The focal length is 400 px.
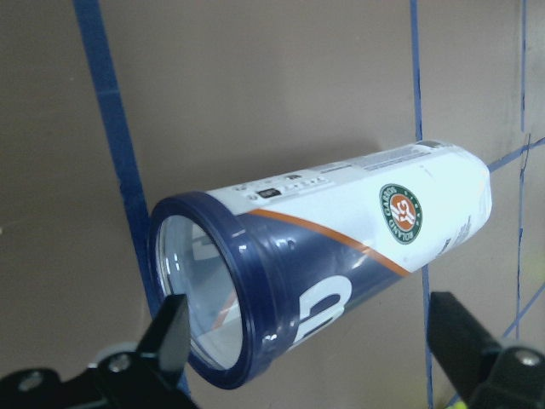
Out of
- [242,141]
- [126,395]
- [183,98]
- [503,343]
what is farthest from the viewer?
[242,141]

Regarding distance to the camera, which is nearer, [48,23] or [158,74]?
[48,23]

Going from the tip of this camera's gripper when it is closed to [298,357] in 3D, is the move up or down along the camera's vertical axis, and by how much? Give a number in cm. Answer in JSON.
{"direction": "down", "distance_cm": 6.3}

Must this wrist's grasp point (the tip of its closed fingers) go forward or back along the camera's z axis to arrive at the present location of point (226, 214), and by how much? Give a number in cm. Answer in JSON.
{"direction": "back", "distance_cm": 1.8}

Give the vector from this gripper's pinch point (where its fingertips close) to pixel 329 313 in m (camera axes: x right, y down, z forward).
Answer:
(0.008, 0.005, -0.001)

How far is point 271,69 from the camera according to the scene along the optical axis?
0.722ft

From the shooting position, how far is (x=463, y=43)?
0.362 m

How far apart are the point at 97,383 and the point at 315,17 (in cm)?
22.0

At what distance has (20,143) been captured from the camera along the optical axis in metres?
0.147

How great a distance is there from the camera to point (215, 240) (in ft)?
0.440

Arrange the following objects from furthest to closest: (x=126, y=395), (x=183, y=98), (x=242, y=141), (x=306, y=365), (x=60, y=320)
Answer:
1. (x=306, y=365)
2. (x=242, y=141)
3. (x=183, y=98)
4. (x=60, y=320)
5. (x=126, y=395)

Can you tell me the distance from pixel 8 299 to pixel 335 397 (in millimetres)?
231

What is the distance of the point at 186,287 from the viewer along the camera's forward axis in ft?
0.555

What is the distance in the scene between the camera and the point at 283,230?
145 mm

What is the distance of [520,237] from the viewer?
52.6cm

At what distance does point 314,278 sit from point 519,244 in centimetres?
49.1

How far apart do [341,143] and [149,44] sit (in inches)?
5.40

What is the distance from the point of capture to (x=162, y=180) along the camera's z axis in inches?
7.29

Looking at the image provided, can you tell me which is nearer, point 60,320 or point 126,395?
point 126,395

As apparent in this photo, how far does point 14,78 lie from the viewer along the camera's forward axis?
143 mm

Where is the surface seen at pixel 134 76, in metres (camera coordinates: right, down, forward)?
(-0.062, -0.055, 0.172)

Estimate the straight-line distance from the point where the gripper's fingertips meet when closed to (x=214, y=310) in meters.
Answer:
0.039

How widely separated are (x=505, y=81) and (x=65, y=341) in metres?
0.471

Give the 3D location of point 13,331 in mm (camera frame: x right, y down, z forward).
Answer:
(-102, 49, 152)

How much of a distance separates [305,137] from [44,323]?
164mm

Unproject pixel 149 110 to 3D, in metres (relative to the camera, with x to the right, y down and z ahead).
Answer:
(-0.058, -0.041, 0.177)

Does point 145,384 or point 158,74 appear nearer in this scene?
point 145,384
